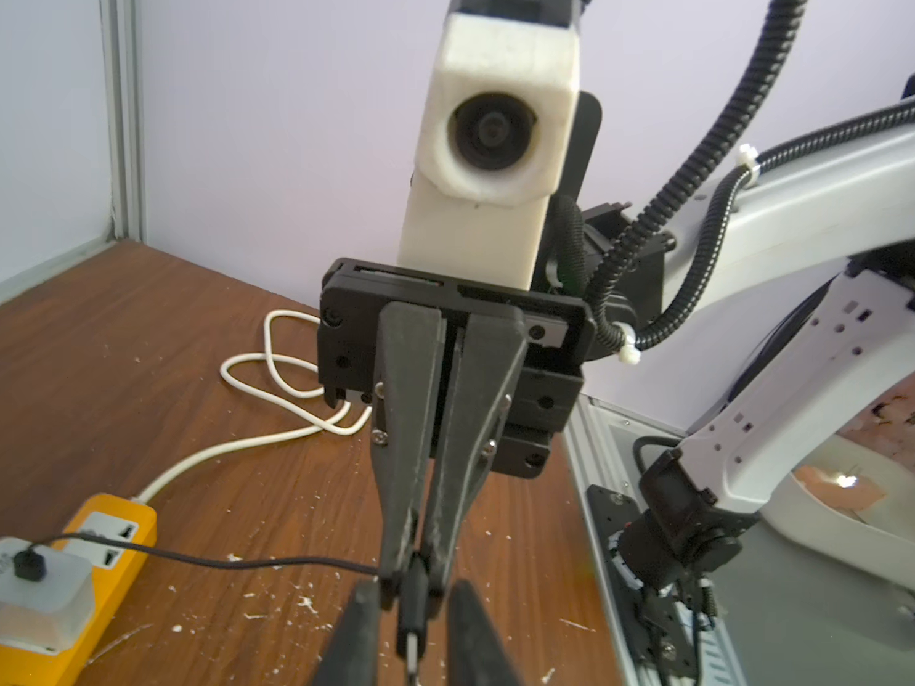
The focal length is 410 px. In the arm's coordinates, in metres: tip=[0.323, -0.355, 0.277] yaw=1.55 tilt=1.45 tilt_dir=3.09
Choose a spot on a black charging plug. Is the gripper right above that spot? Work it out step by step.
Black charging plug: pixel (413, 604)
Spot straight below the gripper: (408, 588)
Offset right in the image ≈ 0.001 m
Offset up in the image ≈ -0.002 m
Image right, in the arm's axes = (cos(yaw), sin(yaw)) = (cos(1.55), sin(1.55)) = (0.021, 1.000)
Image up, in the arm's axes = (-sin(yaw), cos(yaw)) = (-1.000, 0.021)
Move = offset right · image right + offset up · image up = 0.001 · (0.021, 1.000) + (-0.002) · (-1.000, 0.021) = (0.002, 0.001) m
Goal = tip + move = (0.323, -0.355) + (0.002, 0.001) = (0.325, -0.354) m
Length of the move = √(0.002² + 0.001²) = 0.002 m
Lined up (within 0.02 m)? 0.002 < 0.02, so yes
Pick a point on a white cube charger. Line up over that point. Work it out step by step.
White cube charger: pixel (26, 585)
Spot straight below the gripper: (408, 588)
Offset right in the image ≈ -0.158 m
Offset up in the image ≈ 0.065 m
Image right, in the arm's axes = (cos(yaw), sin(yaw)) = (cos(1.55), sin(1.55)) = (0.021, 1.000)
Image up, in the arm's axes = (-sin(yaw), cos(yaw)) = (-1.000, 0.021)
Move = offset right · image right + offset up · image up = -0.158 · (0.021, 1.000) + 0.065 · (-1.000, 0.021) = (-0.068, -0.157) m
Goal = tip + move = (0.323, -0.355) + (-0.068, -0.157) = (0.255, -0.512) m
Length of the move = √((-0.068)² + (-0.157)²) = 0.171 m
Already lined up (within 0.02 m)? 0.171 ≥ 0.02, so no
